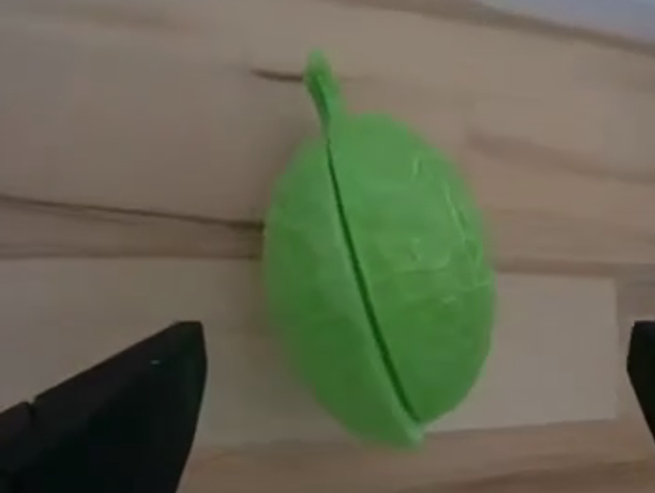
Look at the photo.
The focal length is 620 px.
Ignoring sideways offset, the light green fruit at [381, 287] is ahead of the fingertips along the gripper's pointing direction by 0.7cm.
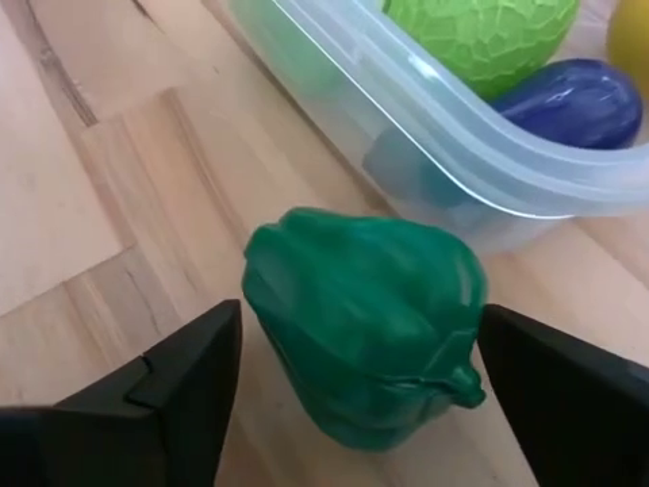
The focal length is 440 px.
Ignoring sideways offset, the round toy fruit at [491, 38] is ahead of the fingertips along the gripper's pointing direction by 3.4cm.
